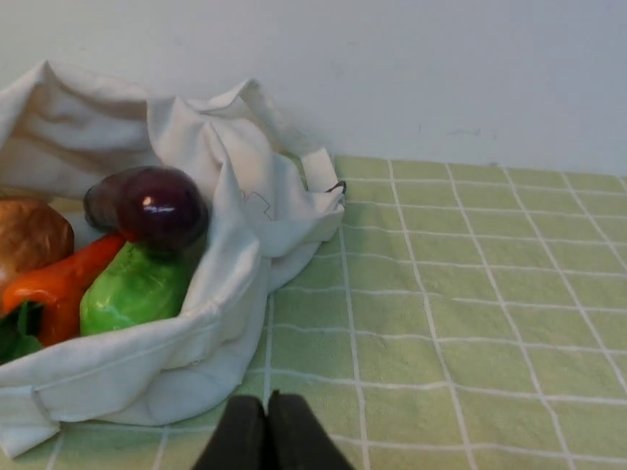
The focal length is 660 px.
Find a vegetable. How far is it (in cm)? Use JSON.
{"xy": [135, 295], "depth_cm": 31.1}
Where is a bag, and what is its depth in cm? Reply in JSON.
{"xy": [74, 126], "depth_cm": 39.1}
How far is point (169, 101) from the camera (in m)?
0.36
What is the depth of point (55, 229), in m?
0.38
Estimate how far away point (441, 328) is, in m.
0.40
